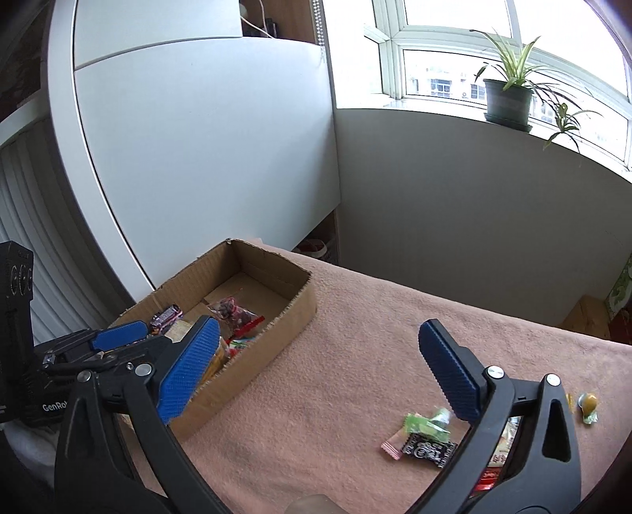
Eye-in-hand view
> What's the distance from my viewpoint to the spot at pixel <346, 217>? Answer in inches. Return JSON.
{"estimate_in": 33.0}
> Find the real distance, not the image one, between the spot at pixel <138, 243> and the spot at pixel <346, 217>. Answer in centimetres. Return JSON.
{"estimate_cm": 66.9}
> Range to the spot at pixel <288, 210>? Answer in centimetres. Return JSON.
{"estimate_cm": 58.4}
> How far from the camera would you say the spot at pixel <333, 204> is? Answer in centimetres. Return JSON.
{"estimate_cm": 78.5}
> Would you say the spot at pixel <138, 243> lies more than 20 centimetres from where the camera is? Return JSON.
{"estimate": true}
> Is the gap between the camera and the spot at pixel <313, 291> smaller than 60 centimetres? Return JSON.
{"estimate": true}
